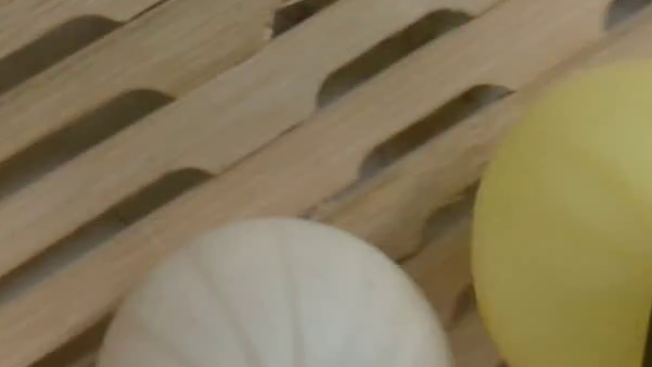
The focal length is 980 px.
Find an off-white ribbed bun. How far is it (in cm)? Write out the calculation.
Pixel: (273, 343)
Opposite edges: (102, 345), (448, 345)
Apparent size = 448 - 102 = 346 px
Physical size ≈ 4.8 cm
Depth = focal length · physical size / apparent size = 980 · 4.8 / 346 = 13.6 cm
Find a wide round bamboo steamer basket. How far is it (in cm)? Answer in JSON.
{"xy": [187, 19], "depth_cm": 15.8}
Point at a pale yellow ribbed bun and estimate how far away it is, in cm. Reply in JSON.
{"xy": [621, 213], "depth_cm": 12.3}
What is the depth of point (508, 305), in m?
0.134
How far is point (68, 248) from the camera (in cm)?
15.5
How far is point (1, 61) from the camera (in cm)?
15.4
